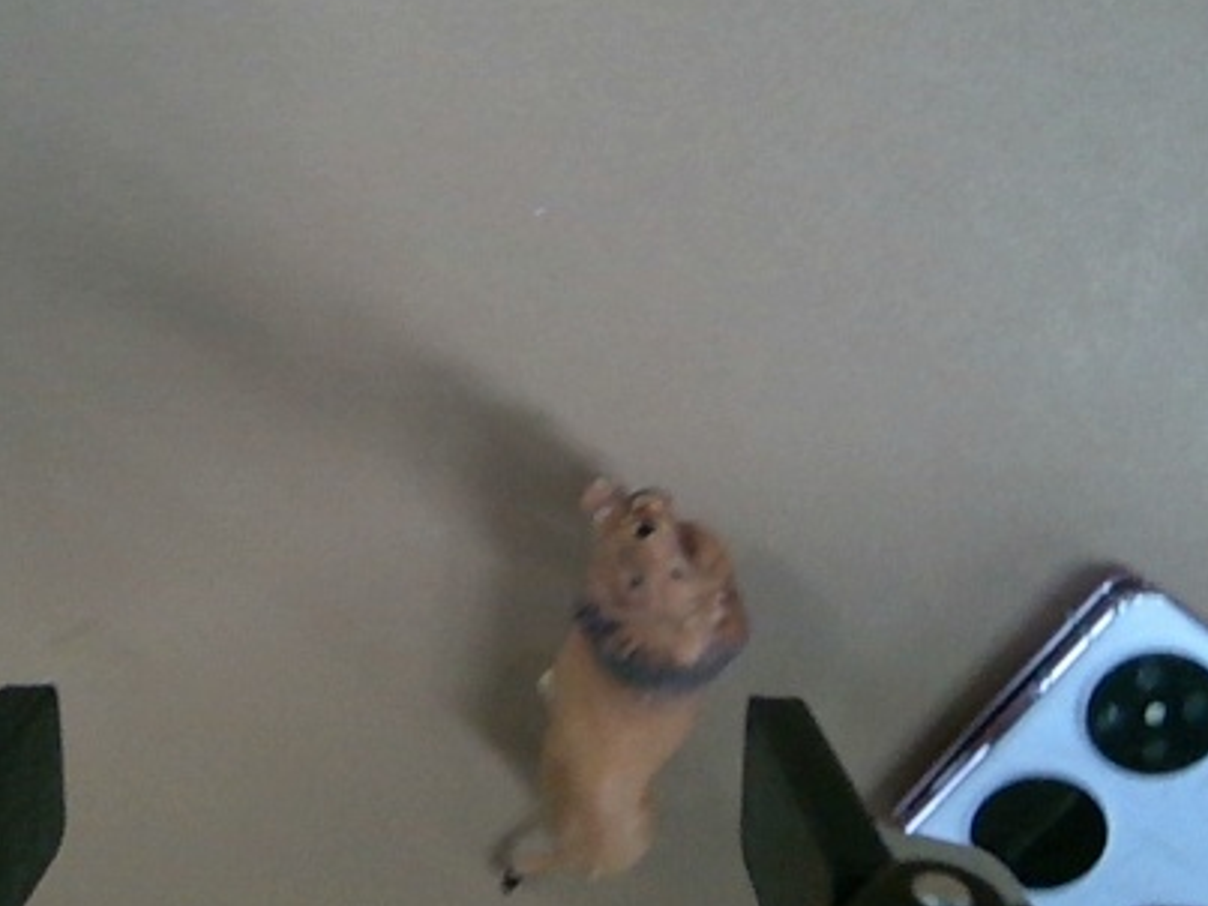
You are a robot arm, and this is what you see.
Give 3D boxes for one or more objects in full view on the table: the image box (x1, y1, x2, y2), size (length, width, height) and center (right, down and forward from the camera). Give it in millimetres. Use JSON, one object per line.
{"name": "brown dog figurine", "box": [504, 480, 749, 891], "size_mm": [95, 31, 69], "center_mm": [3, 47, 258]}

